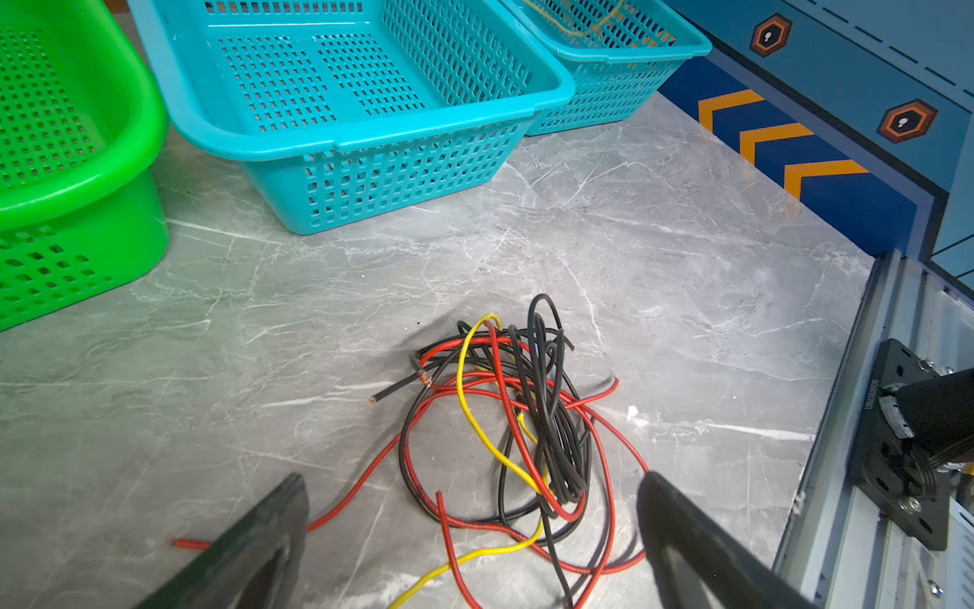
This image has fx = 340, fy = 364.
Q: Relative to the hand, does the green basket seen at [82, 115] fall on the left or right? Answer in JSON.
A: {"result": "left"}
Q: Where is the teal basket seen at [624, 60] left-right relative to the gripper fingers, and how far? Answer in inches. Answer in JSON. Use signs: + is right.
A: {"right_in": 5.4}
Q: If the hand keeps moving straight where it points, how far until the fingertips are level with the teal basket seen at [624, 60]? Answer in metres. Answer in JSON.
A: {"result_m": 0.312}
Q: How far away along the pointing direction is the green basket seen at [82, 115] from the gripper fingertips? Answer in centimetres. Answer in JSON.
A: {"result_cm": 23.4}
